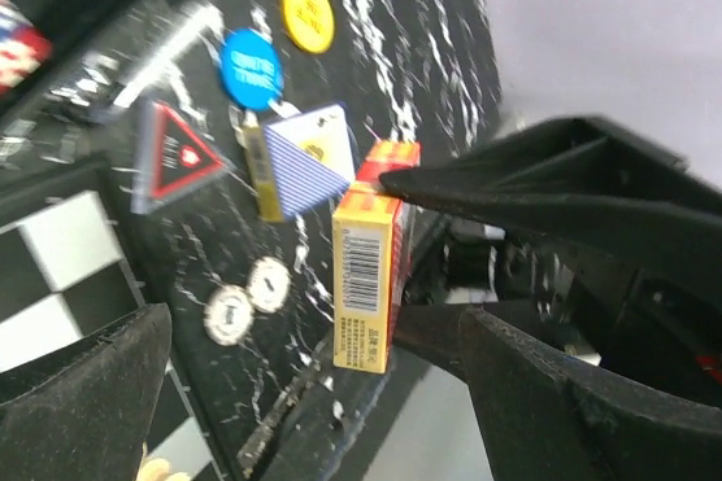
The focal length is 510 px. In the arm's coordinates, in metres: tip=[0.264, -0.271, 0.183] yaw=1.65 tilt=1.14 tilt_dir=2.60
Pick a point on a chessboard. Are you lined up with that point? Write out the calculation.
Chessboard: pixel (25, 267)
Going straight down, the gripper lands at: (76, 284)
Offset right in the picture ≈ -0.023 m
Offset up in the picture ≈ 0.009 m
Picture right, in the arm's axes = (cos(yaw), sin(yaw)) = (cos(1.65), sin(1.65)) = (-0.079, 0.997)
Picture up, in the arm's axes = (-sin(yaw), cos(yaw)) = (-0.997, -0.079)
Move = offset right · picture right + offset up · picture up = -0.023 · (-0.079, 0.997) + 0.009 · (-0.997, -0.079) = (-0.007, -0.024) m
Target = tip + move = (0.264, -0.271) + (-0.007, -0.024) = (0.257, -0.295) m
Length of the move = √((-0.007)² + (-0.024)²) = 0.025 m
Lined up (within 0.02 m)? 0.025 ≥ 0.02, so no
